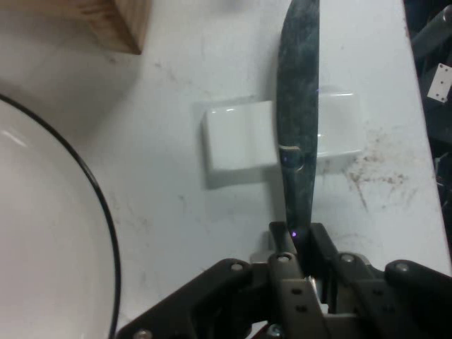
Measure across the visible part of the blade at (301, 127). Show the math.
True span ≈ 1.7 cm
Edges: (276, 127), (317, 128)
Apparent span = √((317 - 276)² + (128 - 127)²) = 41 px
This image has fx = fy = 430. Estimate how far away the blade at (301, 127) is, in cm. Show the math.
Distance = focal length · true span / apparent span = 430 · 1.7 / 41 = 17.8 cm
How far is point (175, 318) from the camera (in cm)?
10.6
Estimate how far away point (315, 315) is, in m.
0.102
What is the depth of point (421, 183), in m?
0.199
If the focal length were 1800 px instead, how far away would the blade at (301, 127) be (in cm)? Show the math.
Distance = focal length · true span / apparent span = 1800 · 1.7 / 41 = 74.6 cm
